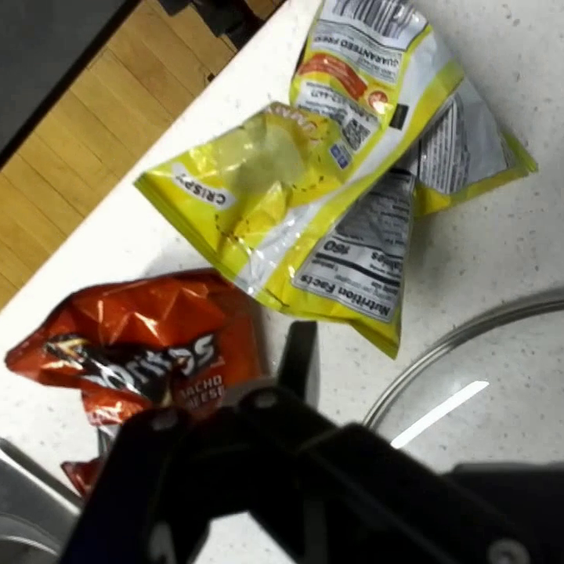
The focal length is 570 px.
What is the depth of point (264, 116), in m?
0.217
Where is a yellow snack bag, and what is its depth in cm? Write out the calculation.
Location: (329, 188)
Edges: (242, 290), (464, 78)
Size in the image = √((464 - 242)² + (290 - 78)²) = 307 px
Actual size ≈ 12.4 cm
Distance = focal length × actual size / size in the image = 570 × 12.4 / 307 = 23.0 cm
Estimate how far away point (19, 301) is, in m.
0.313
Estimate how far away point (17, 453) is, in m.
0.341
